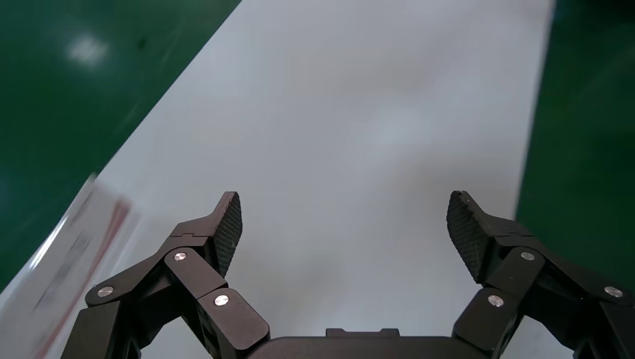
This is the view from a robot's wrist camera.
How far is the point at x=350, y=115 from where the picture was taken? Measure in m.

Relative to the camera, the point at x=350, y=115 sits at a depth of 0.546 m.

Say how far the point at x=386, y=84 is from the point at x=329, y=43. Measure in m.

The point at x=386, y=84 and the point at x=329, y=43 are 0.128 m apart.

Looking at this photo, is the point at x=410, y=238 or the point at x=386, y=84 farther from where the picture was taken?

Comparing the point at x=410, y=238 with the point at x=386, y=84, the object at greater depth is the point at x=386, y=84.

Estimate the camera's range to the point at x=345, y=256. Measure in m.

From the viewpoint of this photo, the point at x=345, y=256 is 0.468 m away.

